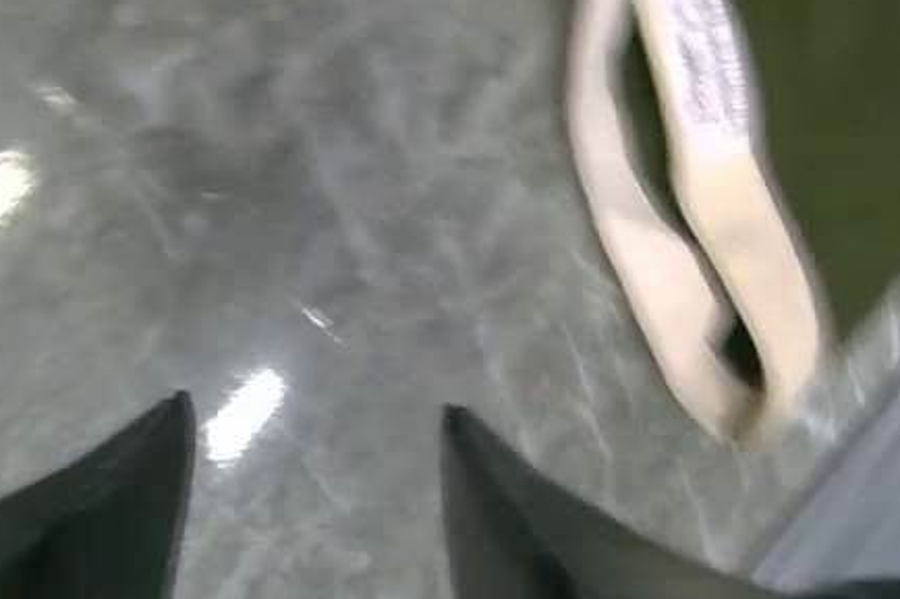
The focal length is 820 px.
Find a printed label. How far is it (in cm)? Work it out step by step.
Location: (708, 61)
Edge pixels: (674, 59), (741, 48)
Apparent size = √((741 − 674)² + (59 − 48)²) = 68 px
Real size ≈ 2.2 cm
Depth = focal length × real size ÷ apparent size = 820 × 2.2 ÷ 68 = 26.5 cm
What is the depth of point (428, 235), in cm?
26.8
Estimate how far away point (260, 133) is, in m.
0.249
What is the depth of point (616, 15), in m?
0.258
